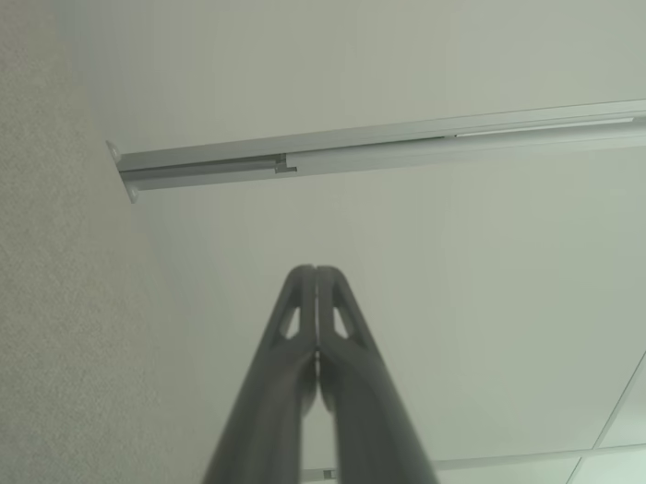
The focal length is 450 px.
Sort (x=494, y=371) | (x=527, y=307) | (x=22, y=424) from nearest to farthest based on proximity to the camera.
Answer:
1. (x=22, y=424)
2. (x=527, y=307)
3. (x=494, y=371)

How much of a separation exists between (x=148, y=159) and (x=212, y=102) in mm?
135

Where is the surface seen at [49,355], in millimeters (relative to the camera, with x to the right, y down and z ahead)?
(-153, 64, 250)

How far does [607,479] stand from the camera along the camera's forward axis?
1.44 meters

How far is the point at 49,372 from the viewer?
0.815ft

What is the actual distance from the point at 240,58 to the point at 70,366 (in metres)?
0.46

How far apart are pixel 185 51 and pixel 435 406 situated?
96.7 centimetres

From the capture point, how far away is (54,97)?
0.973 feet

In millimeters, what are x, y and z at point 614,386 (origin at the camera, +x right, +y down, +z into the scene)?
(742, 369, 1125)

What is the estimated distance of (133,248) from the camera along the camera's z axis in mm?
394

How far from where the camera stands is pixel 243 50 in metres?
0.59

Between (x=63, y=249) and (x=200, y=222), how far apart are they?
0.48m

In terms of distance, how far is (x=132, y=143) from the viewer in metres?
0.65

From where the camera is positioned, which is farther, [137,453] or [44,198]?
[137,453]

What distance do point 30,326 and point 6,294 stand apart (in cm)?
2.4

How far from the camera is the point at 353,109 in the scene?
2.160 ft

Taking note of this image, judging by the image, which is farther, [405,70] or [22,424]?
[405,70]

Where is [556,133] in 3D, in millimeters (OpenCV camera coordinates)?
(365, -170, 698)

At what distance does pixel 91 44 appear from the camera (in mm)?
562

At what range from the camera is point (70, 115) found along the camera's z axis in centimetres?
31.6

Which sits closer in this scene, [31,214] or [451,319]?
[31,214]

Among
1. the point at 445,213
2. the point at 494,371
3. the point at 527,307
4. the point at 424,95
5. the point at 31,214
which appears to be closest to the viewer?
the point at 31,214

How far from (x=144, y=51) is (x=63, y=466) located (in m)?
0.50
